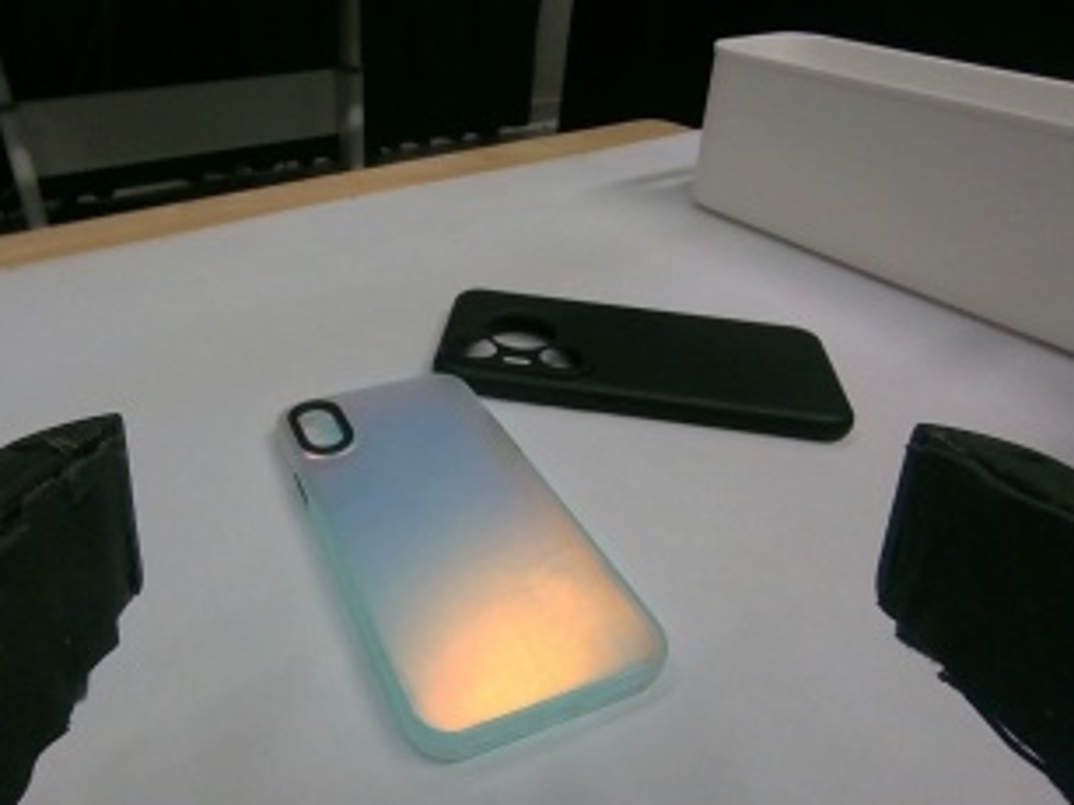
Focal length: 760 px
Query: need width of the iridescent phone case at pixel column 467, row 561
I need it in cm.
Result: 7.9 cm
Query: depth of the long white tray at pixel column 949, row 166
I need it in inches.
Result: 14.2 in
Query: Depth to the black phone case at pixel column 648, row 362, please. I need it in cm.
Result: 31.2 cm
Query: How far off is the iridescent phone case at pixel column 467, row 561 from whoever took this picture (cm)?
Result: 23.0 cm
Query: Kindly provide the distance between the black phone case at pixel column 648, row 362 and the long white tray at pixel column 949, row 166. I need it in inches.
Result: 7.5 in
